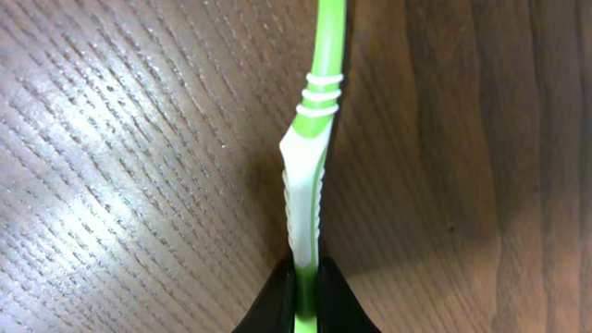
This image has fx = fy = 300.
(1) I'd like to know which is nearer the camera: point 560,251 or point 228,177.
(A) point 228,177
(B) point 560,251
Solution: A
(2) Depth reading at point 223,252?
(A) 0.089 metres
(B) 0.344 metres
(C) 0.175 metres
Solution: A
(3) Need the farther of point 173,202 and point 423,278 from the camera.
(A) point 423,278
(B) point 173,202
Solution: A
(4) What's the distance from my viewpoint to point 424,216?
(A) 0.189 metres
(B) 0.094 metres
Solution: B
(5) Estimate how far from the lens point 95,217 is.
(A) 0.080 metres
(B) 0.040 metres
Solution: A
